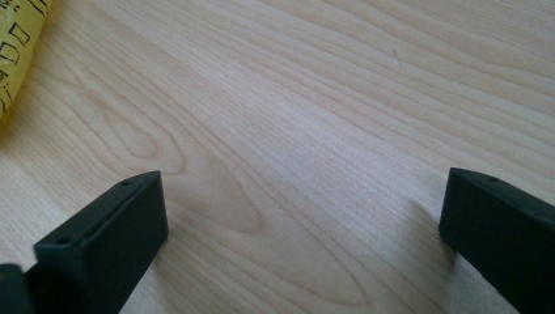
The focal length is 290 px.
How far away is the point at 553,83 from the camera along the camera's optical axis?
126mm

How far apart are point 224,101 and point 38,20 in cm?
9.6

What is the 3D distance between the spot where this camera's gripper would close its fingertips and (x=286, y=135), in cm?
1.6

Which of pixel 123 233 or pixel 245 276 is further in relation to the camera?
pixel 245 276

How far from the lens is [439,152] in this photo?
0.110 metres

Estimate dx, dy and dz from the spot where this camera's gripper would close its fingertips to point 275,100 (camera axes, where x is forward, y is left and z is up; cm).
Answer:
(0.9, 0.9, 3.1)

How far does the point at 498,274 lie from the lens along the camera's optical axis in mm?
65

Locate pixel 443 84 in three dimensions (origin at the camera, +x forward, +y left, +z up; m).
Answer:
(0.125, -0.074, 0.032)

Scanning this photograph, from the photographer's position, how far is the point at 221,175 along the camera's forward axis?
0.345 feet

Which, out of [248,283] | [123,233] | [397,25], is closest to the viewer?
[123,233]

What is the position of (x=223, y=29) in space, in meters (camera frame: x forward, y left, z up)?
(0.142, 0.027, 0.064)

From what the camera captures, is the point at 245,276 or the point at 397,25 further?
the point at 397,25

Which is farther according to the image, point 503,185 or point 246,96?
point 246,96

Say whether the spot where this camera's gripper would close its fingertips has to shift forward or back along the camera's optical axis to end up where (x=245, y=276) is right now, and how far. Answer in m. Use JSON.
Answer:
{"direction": "back", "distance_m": 0.023}

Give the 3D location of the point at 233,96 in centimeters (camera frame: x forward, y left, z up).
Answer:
(12.2, 1.9, 2.6)

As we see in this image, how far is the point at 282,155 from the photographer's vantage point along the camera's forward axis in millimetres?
109

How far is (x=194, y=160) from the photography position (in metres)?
0.108

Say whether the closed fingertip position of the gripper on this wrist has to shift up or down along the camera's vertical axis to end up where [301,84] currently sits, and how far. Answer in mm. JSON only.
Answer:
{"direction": "up", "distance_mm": 38}

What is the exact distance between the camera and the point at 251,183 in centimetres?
10.4

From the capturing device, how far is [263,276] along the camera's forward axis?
8.9cm

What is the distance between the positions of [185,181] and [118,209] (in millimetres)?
43

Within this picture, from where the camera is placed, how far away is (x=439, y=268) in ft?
0.296

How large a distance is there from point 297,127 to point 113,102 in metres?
0.079

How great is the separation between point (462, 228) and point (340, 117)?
0.060m

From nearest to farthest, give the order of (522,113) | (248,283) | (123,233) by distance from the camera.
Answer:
(123,233), (248,283), (522,113)

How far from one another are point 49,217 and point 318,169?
0.317 feet

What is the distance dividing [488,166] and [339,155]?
0.185ft
